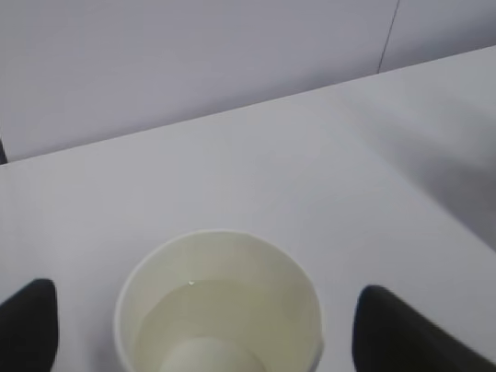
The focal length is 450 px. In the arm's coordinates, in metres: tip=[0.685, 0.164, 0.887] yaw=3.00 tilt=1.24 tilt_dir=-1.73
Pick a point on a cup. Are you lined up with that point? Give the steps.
Cup: pixel (219, 337)
Where the gripper would land if lowered vertically: below the image
Gap right in the image ≈ 0.011 m
Gap up in the image ≈ 0.053 m
Image right, in the arm's axes = (cos(yaw), sin(yaw)) = (cos(3.00), sin(3.00)) = (-0.990, 0.141)
Image up, in the arm's axes = (-sin(yaw), cos(yaw)) = (-0.141, -0.990)
Move = gap right · image right + gap up · image up = 0.011 · (-0.990, 0.141) + 0.053 · (-0.141, -0.990) = (-0.018, -0.051) m
Goal = tip + move = (0.685, 0.164) + (-0.018, -0.051) = (0.667, 0.113) m
Length of the move = √((-0.018)² + (-0.051)²) = 0.054 m
Lined up (within 0.02 m)? 0.054 ≥ 0.02, so no
